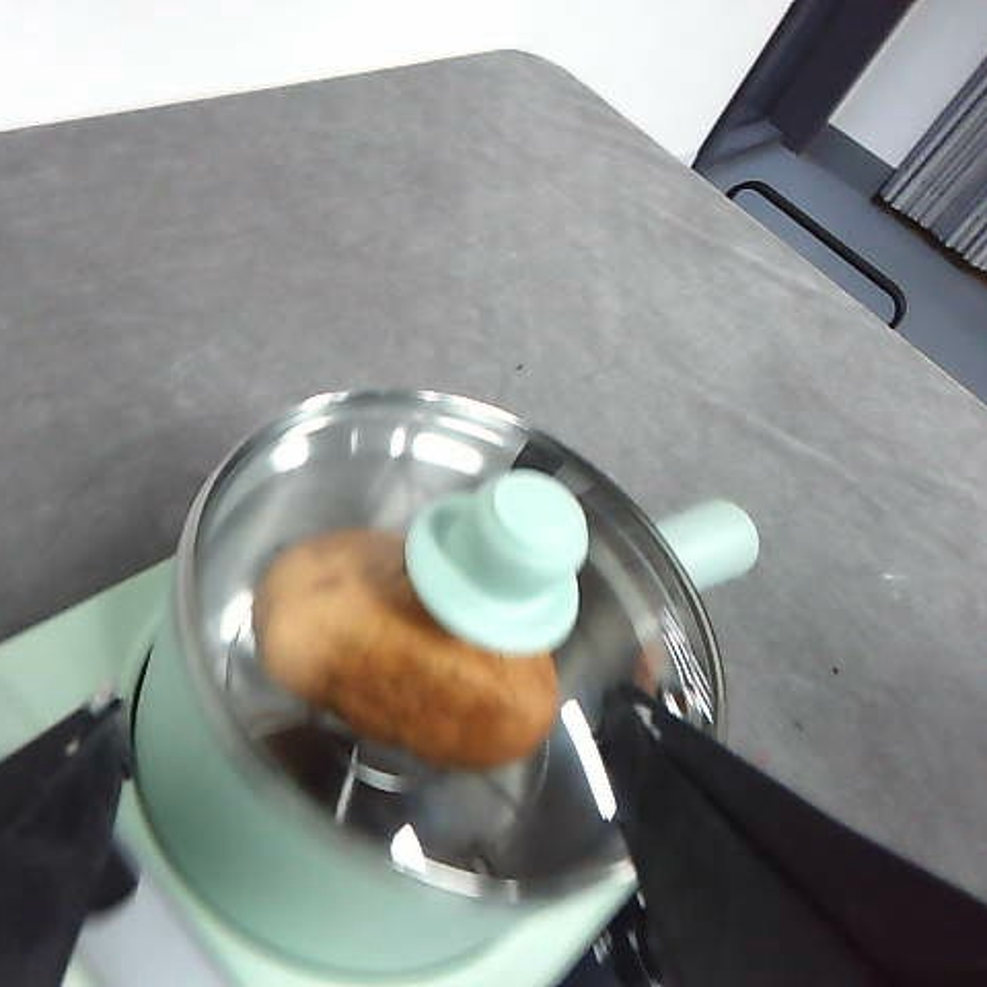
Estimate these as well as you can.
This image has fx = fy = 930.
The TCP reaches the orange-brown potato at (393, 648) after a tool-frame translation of 6 millimetres right, 55 millimetres down and 114 millimetres forward.
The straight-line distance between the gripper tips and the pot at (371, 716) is 125 millimetres.
